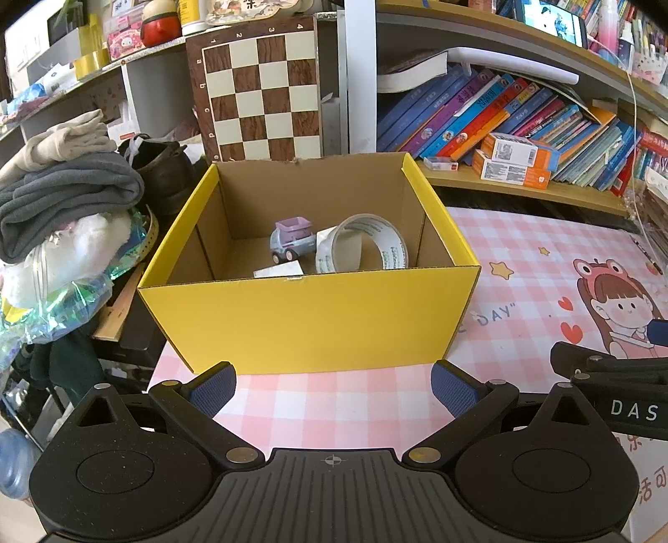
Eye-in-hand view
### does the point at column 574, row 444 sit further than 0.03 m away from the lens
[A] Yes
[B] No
[A]

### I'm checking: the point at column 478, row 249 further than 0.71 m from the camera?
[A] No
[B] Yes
[A]

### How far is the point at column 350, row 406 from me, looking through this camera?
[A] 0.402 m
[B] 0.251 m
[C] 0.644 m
[B]

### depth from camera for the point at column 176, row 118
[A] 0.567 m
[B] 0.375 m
[A]

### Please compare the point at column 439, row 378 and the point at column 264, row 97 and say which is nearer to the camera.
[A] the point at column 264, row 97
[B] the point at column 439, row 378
[B]

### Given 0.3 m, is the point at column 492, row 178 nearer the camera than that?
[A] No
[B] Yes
[A]

